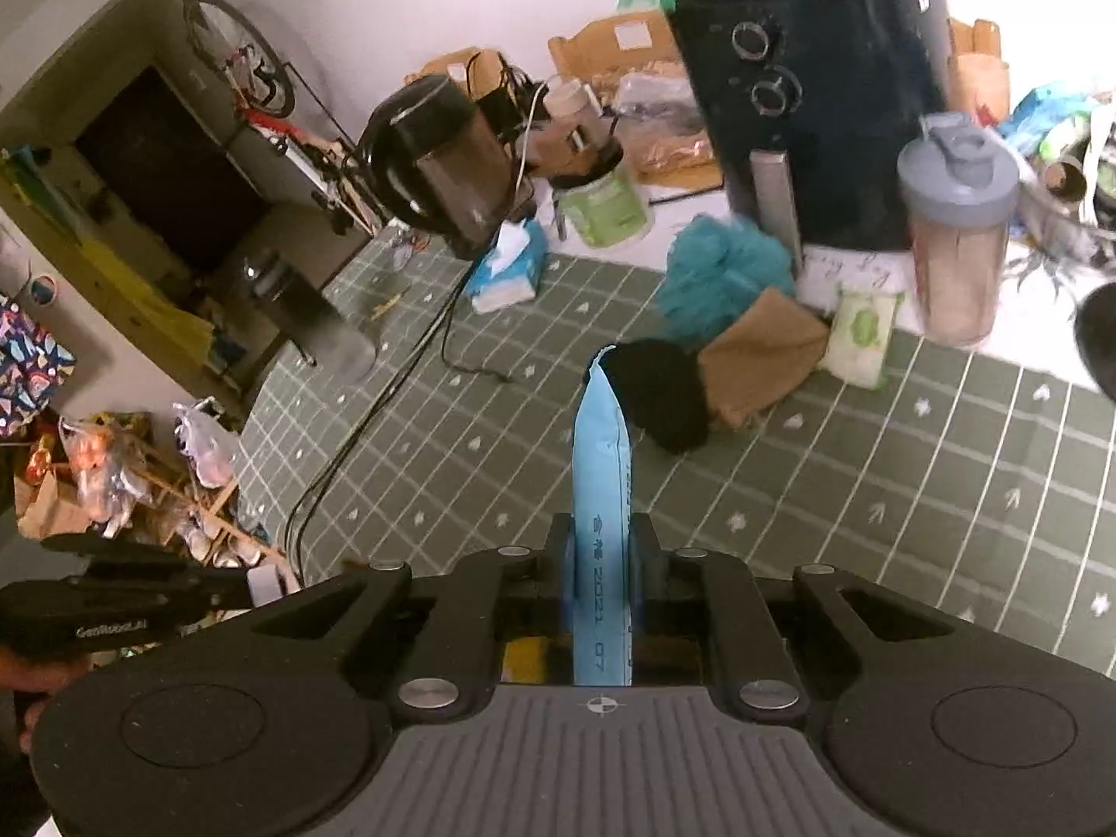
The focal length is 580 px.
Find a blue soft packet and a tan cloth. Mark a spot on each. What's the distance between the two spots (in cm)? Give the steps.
Blue soft packet: at (601, 439), depth ~ 14.2 cm
Tan cloth: at (765, 356), depth ~ 46.2 cm
Offset in the image plane ~ 13.9 cm
Depth offset = 46.2 - 14.2 = 32.0 cm
Distance = sqrt(offset in the image plane**2 + depth offset**2) = sqrt(13.9**2 + 32.0**2) = 34.9 cm
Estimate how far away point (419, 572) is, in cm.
50.4
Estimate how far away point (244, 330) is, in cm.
288.7
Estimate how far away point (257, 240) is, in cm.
355.0
